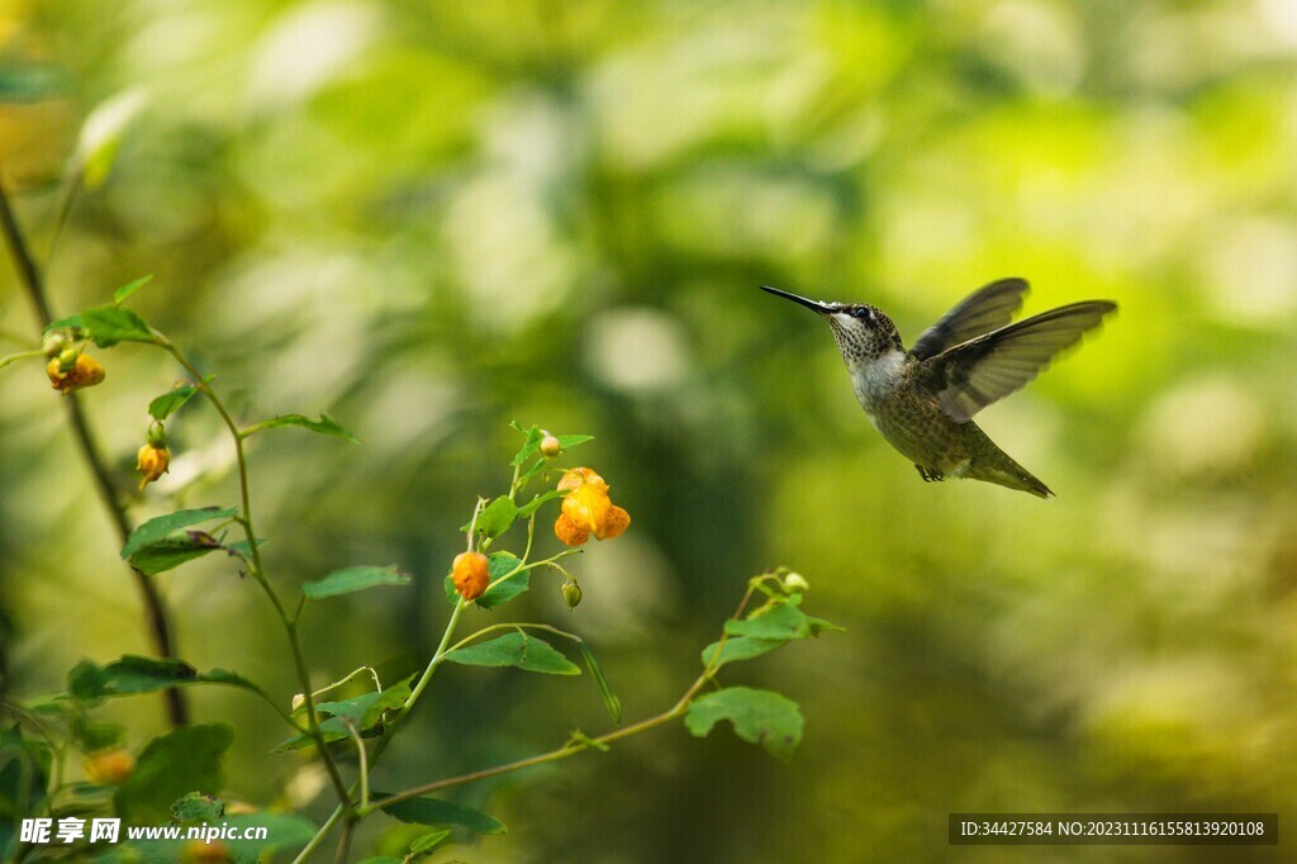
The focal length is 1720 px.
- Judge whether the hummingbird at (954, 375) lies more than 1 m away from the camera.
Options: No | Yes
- No
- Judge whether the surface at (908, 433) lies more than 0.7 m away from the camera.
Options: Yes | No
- No
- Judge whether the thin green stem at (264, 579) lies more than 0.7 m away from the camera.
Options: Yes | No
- No
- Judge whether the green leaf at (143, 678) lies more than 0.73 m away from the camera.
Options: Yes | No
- No
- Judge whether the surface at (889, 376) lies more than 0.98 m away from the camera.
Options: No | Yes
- No
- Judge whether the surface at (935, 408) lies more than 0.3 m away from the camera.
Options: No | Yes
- Yes
